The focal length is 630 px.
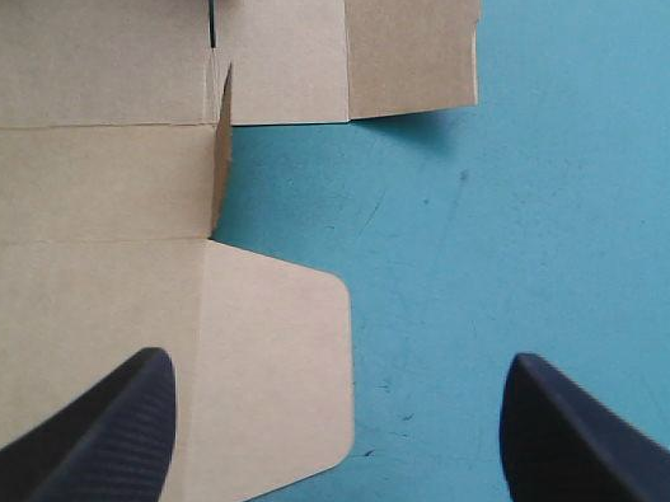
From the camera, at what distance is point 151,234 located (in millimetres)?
441

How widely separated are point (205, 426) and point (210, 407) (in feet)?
0.038

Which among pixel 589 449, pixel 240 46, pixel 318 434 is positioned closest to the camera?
pixel 589 449

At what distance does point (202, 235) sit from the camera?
1.449ft

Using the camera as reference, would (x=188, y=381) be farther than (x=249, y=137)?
No

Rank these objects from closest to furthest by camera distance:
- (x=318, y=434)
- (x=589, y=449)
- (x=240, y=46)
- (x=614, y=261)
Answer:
(x=589, y=449)
(x=318, y=434)
(x=614, y=261)
(x=240, y=46)

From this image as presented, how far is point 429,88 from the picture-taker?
1.525 feet

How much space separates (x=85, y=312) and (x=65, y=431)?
35.1 cm

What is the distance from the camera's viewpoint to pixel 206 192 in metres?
0.456

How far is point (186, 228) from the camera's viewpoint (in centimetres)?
44.4

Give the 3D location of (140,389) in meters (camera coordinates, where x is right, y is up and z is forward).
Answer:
(-0.031, -0.022, 0.102)

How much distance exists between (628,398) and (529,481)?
341 millimetres

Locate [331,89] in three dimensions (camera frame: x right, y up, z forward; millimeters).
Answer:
(-3, 129, 499)

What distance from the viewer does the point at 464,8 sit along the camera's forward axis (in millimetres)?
447

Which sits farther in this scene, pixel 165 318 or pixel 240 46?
pixel 240 46

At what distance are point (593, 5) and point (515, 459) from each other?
0.539 metres

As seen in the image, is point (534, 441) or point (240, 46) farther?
point (240, 46)

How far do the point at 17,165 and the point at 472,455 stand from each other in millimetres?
372

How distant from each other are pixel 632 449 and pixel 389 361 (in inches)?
12.91

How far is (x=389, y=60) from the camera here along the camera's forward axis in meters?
0.482

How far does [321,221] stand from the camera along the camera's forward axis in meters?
0.452

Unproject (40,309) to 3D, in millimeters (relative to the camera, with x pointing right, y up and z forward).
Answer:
(-193, -38, 415)

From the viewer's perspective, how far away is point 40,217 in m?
0.442
